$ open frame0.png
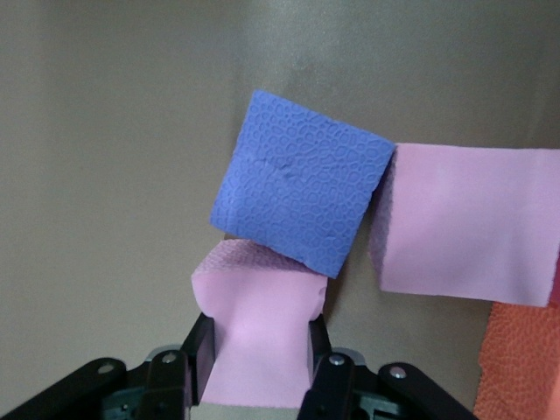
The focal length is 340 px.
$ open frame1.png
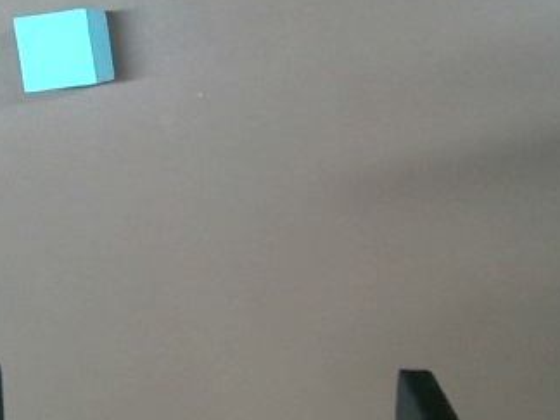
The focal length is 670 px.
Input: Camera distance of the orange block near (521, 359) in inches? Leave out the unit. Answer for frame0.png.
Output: 6.1
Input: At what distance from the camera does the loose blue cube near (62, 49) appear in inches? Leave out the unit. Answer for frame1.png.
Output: 20.5
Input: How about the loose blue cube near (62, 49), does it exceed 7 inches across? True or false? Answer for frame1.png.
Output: False.
